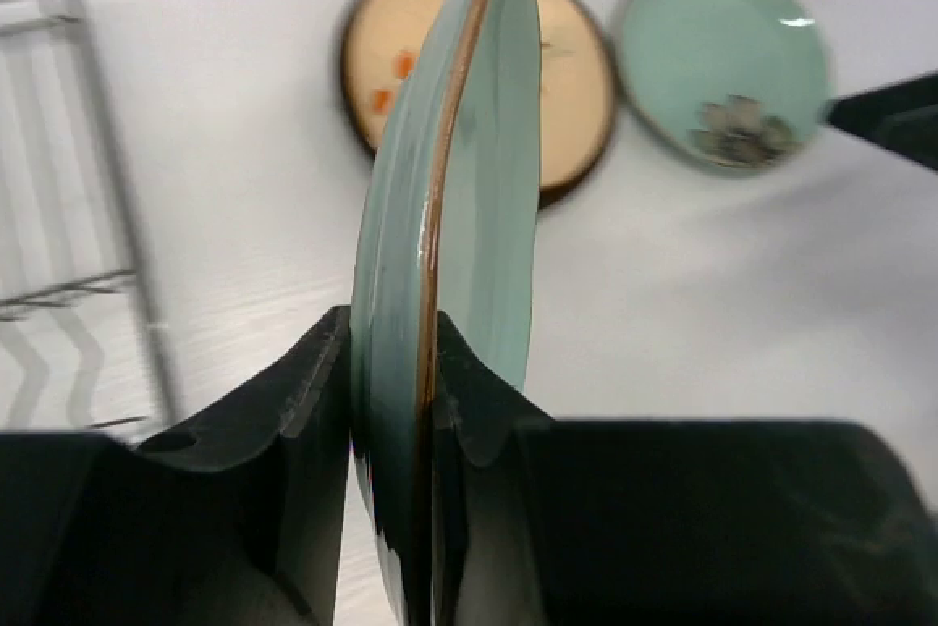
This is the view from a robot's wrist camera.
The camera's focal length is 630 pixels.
Operator: Distance of the flower @ (x=738, y=139) from the lens? (in mm)
Robot: It's roughly 529 mm from the lens.
Operator: Determine the physical width of the flower @ (x=738, y=139). (in mm)
Robot: My estimate is 79 mm.
Operator: If you measured straight from the flower @ (x=738, y=139) to the pale mint round plate @ (x=720, y=52) with a ruler, what would you get? (in mm)
Robot: Best guess: 87 mm.
Operator: Which is farther away in this picture, the pale mint round plate @ (x=720, y=52) or the dish rack?
Robot: The pale mint round plate is more distant.
